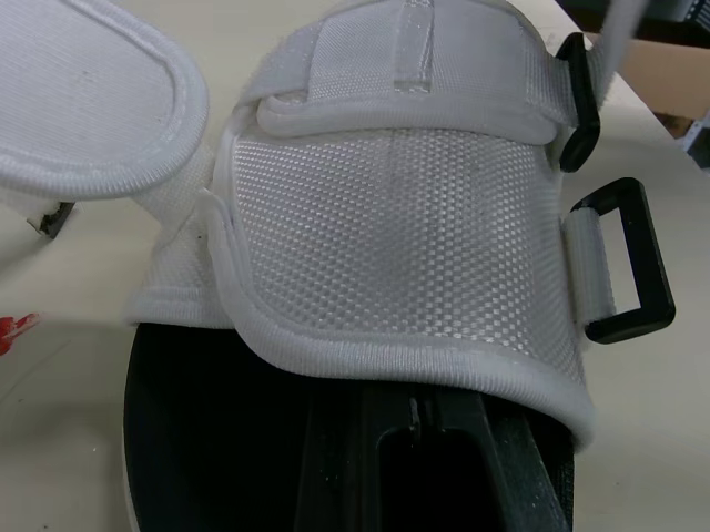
Operator: How far into the scene is the sandal at pixel (x=388, y=222), counting from the camera in centimeters? Format: JSON
Robot: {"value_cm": 7.7}
Operator: What's the camera depth reading for point (x=229, y=133) in centimeters? Format: JSON
Robot: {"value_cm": 9.4}
Operator: For this image, determine the depth of point (x=255, y=216). I need it in centimeters. Format: JSON
Robot: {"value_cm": 8.4}
